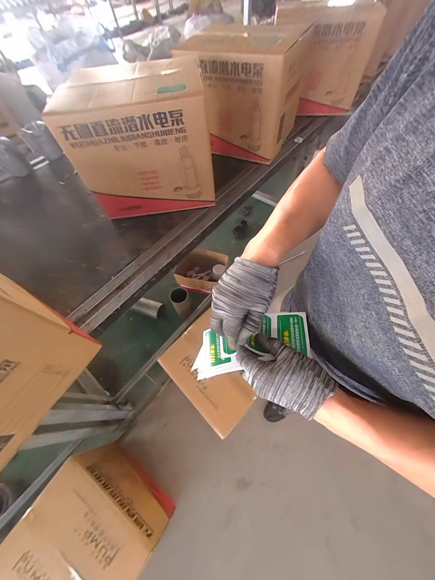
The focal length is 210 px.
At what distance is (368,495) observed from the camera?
3.118 ft

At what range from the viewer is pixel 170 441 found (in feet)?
3.648

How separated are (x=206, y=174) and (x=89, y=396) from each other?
3.396 ft

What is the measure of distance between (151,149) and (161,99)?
12.7 centimetres

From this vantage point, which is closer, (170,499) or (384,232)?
(384,232)

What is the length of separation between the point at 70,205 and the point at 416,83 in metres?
1.148

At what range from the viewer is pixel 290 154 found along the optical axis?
3.411 ft

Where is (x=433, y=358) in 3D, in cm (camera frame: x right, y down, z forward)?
(17.5, 5.5, 17.1)

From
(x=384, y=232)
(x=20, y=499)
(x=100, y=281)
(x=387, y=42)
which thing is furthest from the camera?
(x=387, y=42)

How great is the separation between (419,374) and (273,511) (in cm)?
124.7

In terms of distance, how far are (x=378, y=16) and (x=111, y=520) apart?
7.163ft

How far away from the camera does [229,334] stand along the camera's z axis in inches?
12.04

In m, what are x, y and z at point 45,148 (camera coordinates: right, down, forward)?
(-0.882, -0.723, 1.076)

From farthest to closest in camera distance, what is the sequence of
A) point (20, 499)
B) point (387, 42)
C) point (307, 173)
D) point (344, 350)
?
point (387, 42), point (20, 499), point (307, 173), point (344, 350)

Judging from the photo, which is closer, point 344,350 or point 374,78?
point 344,350

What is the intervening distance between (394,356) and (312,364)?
95mm

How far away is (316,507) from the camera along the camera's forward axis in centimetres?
97.7

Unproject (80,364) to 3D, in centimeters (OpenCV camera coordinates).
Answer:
(-35.9, 19.6, 55.0)

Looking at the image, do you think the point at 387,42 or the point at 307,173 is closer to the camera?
the point at 307,173

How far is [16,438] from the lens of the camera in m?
0.469

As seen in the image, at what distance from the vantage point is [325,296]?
0.306m

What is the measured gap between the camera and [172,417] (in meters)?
1.186

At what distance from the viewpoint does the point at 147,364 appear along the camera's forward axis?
1.161 meters
